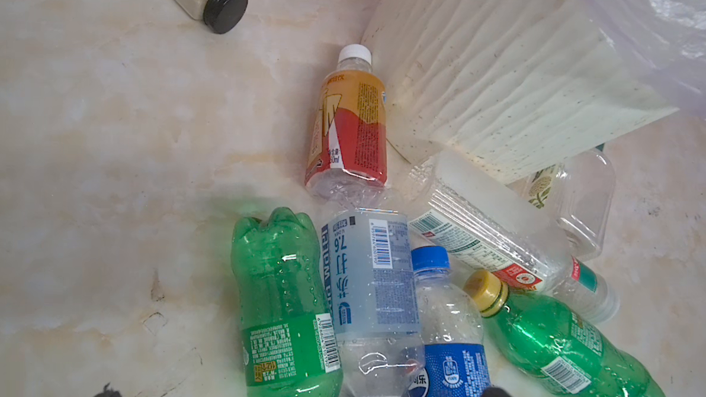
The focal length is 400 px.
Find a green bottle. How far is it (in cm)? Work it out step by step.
Pixel: (292, 360)
Opposite edges: (244, 361), (337, 350)
Apparent size = sqrt((337 - 244)**2 + (361 - 350)**2) = 94 px
Real size ~ 5.5 cm
Depth = focal length * real size / apparent size = 400 * 5.5 / 94 = 23.4 cm
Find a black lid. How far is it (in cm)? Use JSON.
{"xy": [225, 7], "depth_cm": 33.7}
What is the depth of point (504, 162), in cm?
32.8
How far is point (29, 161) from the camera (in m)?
0.276
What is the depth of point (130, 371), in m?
0.251
